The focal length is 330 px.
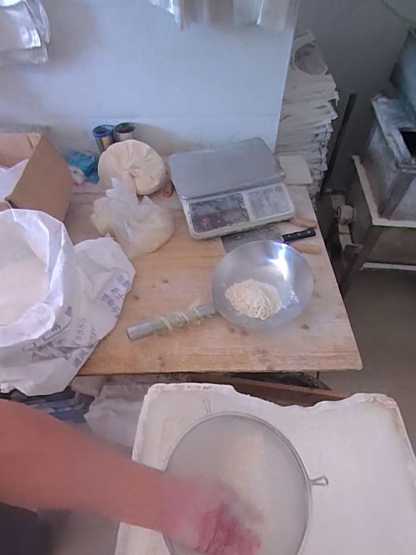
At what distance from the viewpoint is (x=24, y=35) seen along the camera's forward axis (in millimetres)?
862

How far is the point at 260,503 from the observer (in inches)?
19.79

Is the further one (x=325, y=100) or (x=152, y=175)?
(x=325, y=100)

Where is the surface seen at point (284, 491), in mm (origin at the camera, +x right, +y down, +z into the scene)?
(118, 329, 503)

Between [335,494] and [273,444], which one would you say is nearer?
[273,444]

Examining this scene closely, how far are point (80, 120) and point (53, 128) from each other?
0.323ft

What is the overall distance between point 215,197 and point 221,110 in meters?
0.395

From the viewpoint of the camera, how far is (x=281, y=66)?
1.051m

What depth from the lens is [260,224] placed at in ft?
3.208

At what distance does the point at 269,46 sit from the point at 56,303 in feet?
3.131

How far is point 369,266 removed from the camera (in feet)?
4.841

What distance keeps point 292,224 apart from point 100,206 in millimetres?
574

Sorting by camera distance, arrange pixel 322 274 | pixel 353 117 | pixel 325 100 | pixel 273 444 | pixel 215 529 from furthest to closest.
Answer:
pixel 353 117
pixel 325 100
pixel 322 274
pixel 273 444
pixel 215 529

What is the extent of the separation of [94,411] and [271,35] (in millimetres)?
1269

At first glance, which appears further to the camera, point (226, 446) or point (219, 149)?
point (219, 149)

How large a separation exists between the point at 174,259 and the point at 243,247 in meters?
0.205

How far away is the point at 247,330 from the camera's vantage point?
0.772 metres

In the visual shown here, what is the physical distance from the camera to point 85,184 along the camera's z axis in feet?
3.825

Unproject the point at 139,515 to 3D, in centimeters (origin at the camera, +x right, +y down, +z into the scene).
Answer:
(-8.7, 30.0, 41.2)

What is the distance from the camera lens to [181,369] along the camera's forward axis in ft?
2.371

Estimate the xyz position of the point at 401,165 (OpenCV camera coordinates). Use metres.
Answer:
(0.645, -0.372, 1.086)

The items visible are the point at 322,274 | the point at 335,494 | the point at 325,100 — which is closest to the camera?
the point at 335,494

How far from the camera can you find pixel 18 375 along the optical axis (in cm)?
63.3
